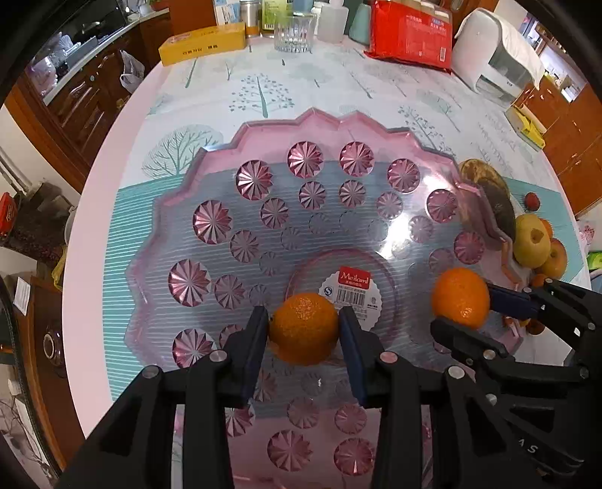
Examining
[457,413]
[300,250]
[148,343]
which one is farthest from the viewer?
[300,250]

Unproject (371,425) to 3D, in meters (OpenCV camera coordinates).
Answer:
(0.050, 0.118, 0.124)

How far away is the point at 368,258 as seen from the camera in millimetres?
191

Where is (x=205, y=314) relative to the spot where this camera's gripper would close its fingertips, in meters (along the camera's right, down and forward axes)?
(-0.059, 0.003, 0.003)

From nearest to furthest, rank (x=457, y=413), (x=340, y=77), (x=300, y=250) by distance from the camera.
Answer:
(x=457, y=413) < (x=300, y=250) < (x=340, y=77)

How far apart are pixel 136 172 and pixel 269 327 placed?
0.771 feet

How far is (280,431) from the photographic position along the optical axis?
0.113 metres

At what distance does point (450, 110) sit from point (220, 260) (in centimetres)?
47.7

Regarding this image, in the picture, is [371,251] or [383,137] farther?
[371,251]

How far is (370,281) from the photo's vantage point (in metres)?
0.184

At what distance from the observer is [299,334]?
106mm

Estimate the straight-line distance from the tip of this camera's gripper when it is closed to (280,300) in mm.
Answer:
45

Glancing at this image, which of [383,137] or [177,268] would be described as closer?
[177,268]

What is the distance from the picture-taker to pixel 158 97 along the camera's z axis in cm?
25.6

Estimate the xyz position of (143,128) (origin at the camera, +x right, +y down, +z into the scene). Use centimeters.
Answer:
(-21.6, -17.5, 23.0)

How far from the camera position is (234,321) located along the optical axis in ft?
0.483

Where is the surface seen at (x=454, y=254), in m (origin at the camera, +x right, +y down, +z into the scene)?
(0.133, -0.001, 0.167)

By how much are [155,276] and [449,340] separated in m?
0.175

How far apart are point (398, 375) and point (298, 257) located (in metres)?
0.129

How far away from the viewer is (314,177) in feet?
0.582

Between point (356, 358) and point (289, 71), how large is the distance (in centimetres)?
40.2

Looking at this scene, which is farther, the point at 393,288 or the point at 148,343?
the point at 393,288

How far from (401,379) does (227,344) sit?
6.8 cm

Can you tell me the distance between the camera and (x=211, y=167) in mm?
139

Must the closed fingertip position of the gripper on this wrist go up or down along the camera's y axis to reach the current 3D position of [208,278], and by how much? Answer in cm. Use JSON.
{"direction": "up", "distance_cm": 2.0}

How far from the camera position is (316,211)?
18.5cm

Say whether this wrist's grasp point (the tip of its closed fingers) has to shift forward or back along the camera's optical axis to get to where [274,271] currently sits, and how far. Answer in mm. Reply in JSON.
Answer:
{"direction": "forward", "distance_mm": 45}
